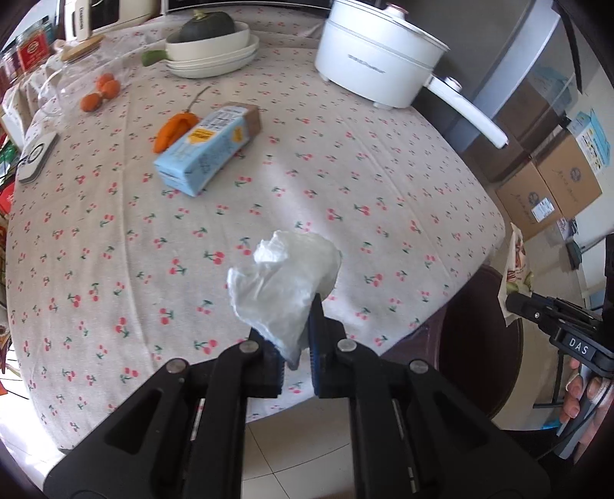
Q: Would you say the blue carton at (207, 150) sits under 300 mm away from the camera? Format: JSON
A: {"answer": true}
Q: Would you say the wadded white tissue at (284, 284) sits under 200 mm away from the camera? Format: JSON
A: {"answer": true}
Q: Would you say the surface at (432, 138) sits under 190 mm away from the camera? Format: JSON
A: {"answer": false}
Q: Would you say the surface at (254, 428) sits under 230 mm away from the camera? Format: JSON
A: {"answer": false}
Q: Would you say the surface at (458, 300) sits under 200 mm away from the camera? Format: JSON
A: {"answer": false}
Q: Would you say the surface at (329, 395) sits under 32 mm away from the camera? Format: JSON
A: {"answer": false}
